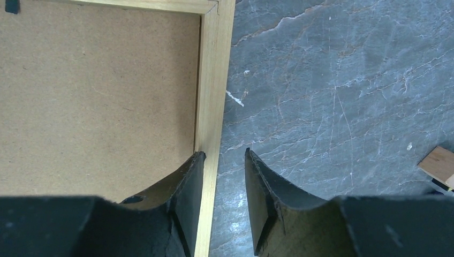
Input: After a 0.07 meters push forward along its pointing axis, is the end effector still shy of the wooden strip seen at (x=218, y=19)? Yes or no?
Output: No.
